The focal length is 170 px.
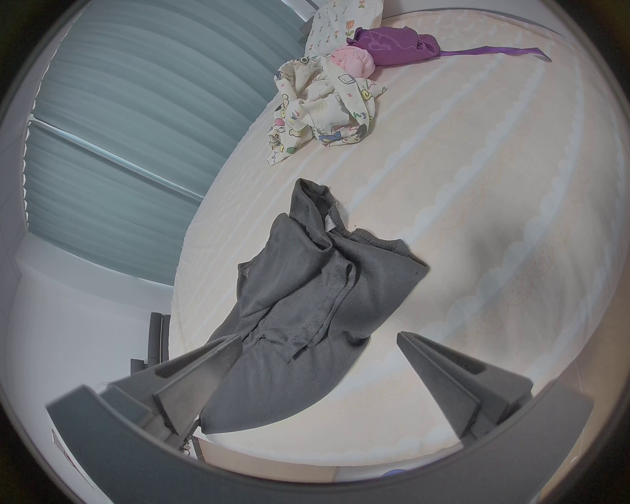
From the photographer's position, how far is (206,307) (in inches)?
16.49

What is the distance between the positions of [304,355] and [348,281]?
92 millimetres

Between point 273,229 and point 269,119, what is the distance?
699 millimetres

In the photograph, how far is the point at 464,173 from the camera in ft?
0.38

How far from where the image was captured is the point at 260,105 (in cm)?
108.9

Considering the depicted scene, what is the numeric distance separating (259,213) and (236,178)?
1.300 feet

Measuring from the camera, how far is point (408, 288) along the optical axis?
11.7 cm

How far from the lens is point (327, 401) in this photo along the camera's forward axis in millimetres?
133

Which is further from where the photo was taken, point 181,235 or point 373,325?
point 181,235

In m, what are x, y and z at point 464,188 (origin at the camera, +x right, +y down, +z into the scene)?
(0.131, -0.056, 0.114)

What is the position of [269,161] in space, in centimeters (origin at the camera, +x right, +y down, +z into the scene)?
(-10.9, -21.9, 37.4)

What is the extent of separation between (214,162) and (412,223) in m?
1.69

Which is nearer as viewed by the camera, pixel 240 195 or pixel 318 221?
pixel 318 221

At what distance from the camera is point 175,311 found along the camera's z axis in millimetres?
775

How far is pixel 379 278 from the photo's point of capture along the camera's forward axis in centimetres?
12.6

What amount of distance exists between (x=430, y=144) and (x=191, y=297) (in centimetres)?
79.9

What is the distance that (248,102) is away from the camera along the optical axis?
1.04 meters

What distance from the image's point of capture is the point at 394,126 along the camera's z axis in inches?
7.14

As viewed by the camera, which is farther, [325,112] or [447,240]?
[325,112]

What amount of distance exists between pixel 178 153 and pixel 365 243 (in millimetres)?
1736

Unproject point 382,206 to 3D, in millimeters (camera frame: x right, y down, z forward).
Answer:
(71, -47, 166)

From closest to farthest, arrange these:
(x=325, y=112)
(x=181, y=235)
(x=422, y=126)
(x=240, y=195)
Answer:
(x=422, y=126), (x=325, y=112), (x=240, y=195), (x=181, y=235)

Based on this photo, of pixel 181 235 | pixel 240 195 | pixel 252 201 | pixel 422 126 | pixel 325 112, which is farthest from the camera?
pixel 181 235
